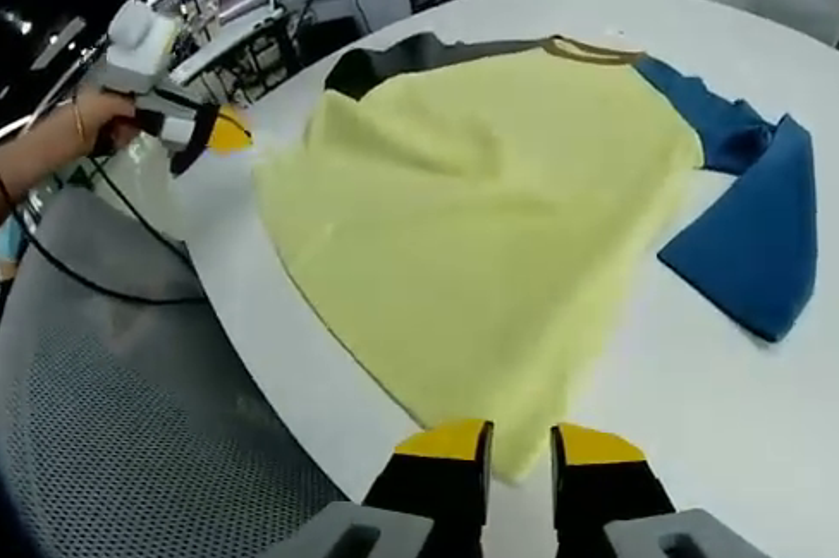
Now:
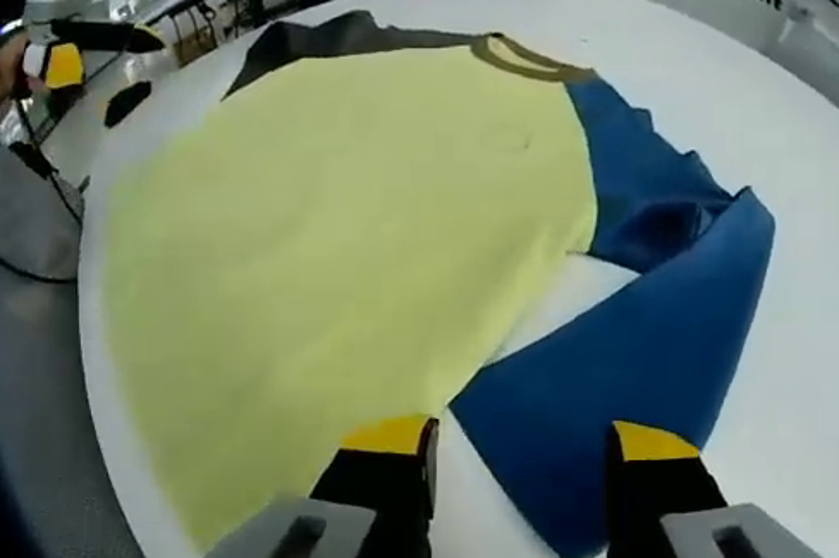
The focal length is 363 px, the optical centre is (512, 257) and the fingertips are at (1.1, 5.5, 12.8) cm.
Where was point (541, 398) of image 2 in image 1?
[714, 249]
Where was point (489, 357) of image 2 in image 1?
[667, 237]
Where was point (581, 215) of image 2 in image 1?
[692, 143]
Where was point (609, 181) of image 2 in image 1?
[699, 123]
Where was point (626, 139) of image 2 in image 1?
[694, 98]
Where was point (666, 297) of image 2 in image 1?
[761, 185]
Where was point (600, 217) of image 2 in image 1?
[704, 143]
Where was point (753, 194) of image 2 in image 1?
[791, 118]
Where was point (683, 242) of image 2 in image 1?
[760, 152]
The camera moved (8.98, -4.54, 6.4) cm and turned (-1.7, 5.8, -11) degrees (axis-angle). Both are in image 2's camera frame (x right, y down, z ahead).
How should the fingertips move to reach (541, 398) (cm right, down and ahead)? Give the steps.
Same point in image 1: (714, 249)
Lens distortion: too large to triangulate
Depth ~ 13.8 cm
Right of the camera ~ 1.2 cm
Down from the camera ~ 5.7 cm
From the fingertips = (right, down, depth) - fingertips = (1.2, 5.7, 13.8) - (1.1, 5.5, 12.8) = (0.1, 0.2, 1.0) cm
Is that point where the fingertips would close? maybe
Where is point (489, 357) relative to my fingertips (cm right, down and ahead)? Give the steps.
Same point in image 1: (667, 237)
Lens distortion: too large to triangulate
Depth ~ 14.7 cm
Right of the camera ~ -1.0 cm
Down from the camera ~ 4.2 cm
From the fingertips = (right, down, depth) - fingertips = (-1.0, 4.2, 14.7) - (1.1, 5.5, 12.8) = (-2.1, -1.3, 1.9) cm
Is that point where the fingertips would close? no
